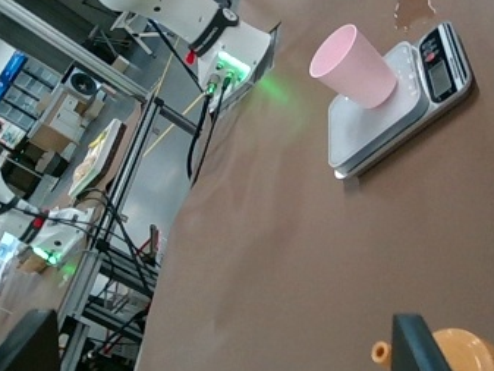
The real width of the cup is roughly 6.5cm.
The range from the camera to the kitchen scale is 66.3cm.
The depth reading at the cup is 63.1cm.
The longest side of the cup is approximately 10.2cm.
